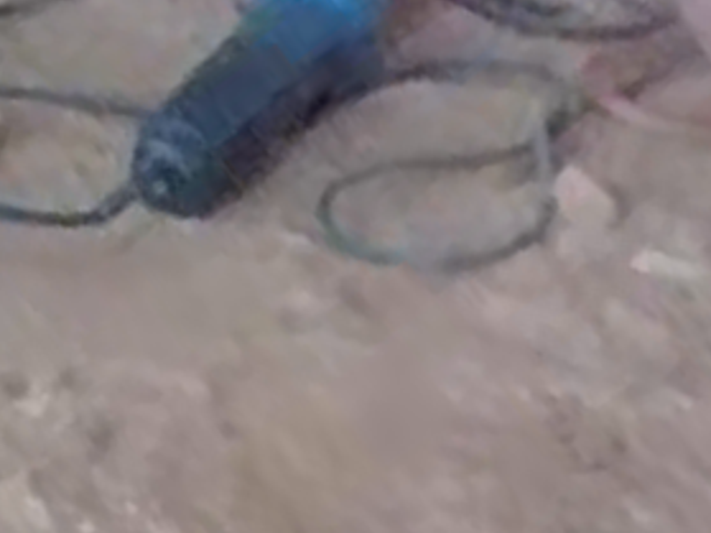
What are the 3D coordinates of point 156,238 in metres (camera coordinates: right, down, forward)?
(-0.094, -0.013, 0.929)

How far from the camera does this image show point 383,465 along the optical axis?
79.6cm

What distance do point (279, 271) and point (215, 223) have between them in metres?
0.051

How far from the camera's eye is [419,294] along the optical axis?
909 mm

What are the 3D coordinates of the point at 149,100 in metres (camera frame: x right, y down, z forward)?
(-0.113, -0.091, 1.066)

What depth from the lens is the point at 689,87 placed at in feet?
3.734

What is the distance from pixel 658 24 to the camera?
1.211 metres

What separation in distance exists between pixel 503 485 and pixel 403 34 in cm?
40.0

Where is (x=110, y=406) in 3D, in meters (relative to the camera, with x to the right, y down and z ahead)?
(-0.102, 0.059, 0.810)

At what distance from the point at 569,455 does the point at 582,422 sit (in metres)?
0.023

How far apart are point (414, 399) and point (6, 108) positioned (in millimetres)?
303

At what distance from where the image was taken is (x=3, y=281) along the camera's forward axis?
87.7cm

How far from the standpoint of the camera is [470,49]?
114.0cm

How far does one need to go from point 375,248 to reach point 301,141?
0.102 metres

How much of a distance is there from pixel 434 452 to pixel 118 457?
129mm

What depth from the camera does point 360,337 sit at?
2.872ft

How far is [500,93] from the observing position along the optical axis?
1.114 metres

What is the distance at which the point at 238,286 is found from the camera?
90.6cm
